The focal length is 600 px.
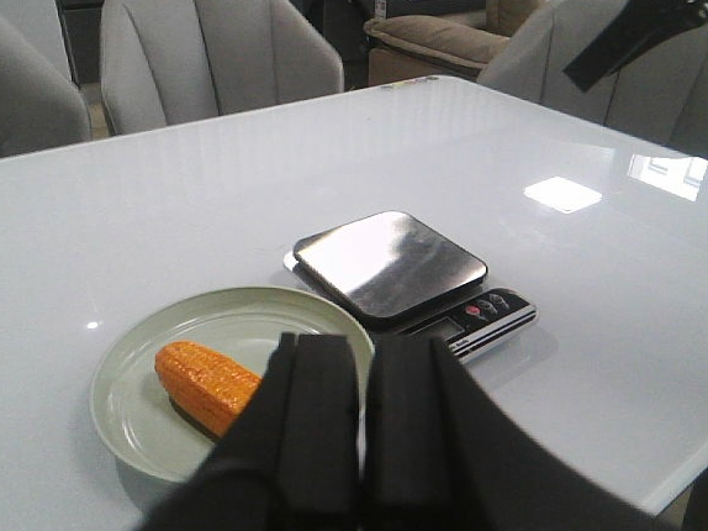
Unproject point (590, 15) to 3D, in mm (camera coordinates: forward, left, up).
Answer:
(1126, -448, 473)

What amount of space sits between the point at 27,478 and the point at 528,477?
0.405 m

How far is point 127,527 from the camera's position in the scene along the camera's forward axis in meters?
0.364

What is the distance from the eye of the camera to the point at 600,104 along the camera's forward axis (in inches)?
47.17

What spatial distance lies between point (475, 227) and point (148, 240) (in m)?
0.354

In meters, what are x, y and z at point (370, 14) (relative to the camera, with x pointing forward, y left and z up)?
(2.067, -0.058, 0.871)

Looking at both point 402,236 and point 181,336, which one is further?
point 402,236

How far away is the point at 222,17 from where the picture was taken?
47.26 inches

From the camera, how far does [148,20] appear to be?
1.122 metres

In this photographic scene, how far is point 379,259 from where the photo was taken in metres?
0.543

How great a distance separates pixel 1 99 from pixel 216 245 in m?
0.600

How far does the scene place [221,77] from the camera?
123.1 centimetres

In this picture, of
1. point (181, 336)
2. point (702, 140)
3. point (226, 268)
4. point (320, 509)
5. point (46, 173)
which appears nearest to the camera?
point (320, 509)

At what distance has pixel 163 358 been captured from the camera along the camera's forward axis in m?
0.424

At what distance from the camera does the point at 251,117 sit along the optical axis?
0.952 meters

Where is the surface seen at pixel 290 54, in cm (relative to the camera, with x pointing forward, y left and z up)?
(122.9, 13.1, 43.2)

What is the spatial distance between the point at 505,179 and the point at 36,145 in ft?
2.499

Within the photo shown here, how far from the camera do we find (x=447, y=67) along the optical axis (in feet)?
5.920

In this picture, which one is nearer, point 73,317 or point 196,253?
point 73,317

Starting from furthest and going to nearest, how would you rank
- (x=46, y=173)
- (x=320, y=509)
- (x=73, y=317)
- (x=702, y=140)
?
(x=702, y=140) > (x=46, y=173) > (x=73, y=317) > (x=320, y=509)

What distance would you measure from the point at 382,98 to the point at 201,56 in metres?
0.406

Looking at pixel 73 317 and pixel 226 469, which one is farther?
pixel 73 317
